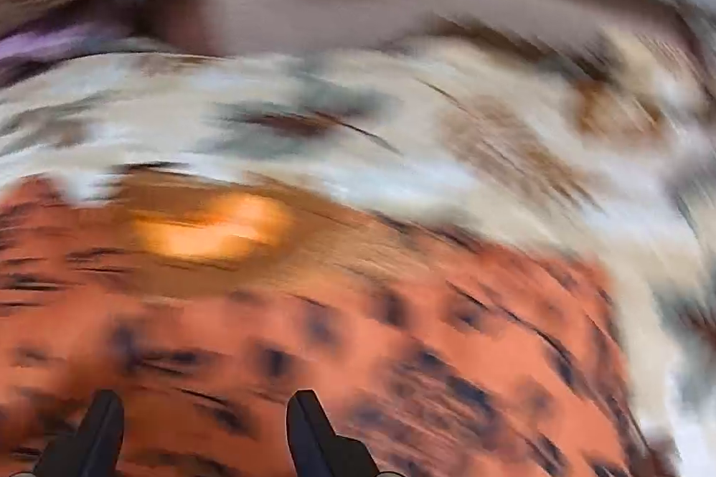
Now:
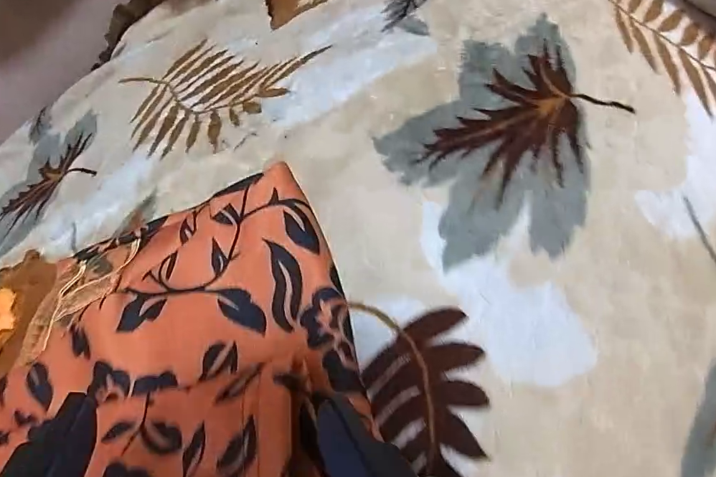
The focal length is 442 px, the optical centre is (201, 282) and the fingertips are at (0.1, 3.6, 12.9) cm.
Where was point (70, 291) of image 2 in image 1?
[362, 245]
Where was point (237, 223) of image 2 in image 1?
[567, 288]
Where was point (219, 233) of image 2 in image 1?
[548, 286]
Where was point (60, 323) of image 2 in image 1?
[351, 272]
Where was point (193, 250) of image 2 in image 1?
[522, 287]
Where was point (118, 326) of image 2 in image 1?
[444, 317]
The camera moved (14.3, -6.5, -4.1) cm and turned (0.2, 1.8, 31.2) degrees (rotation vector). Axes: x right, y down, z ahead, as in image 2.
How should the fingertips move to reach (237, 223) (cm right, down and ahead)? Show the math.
Same point in image 1: (567, 288)
Lens distortion: too large to triangulate
Estimated depth ≈ 22.0 cm
Right of the camera = (x - centre x) × depth / focal length = (237 - 201) × 22.0 / 442 = 1.8 cm
Down from the camera = (y - centre y) × depth / focal length = (223 - 282) × 22.0 / 442 = -2.9 cm
Offset = (right, down, depth) - fingertips = (1.8, -2.9, 22.0) - (0.1, 3.6, 12.9) = (1.7, -6.5, 9.1) cm
Would the fingertips close on that exact spot? no
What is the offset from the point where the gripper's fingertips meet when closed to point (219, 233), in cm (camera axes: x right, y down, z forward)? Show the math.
Same point in image 1: (548, 286)
Lens distortion: too large to triangulate
Estimated depth ≈ 22.4 cm
Right of the camera = (x - centre x) × depth / focal length = (219 - 201) × 22.4 / 442 = 0.9 cm
Down from the camera = (y - centre y) × depth / focal length = (233 - 282) × 22.4 / 442 = -2.5 cm
Offset = (right, down, depth) - fingertips = (0.9, -2.5, 22.4) - (0.1, 3.6, 12.9) = (0.8, -6.1, 9.5) cm
Would the fingertips close on that exact spot? no
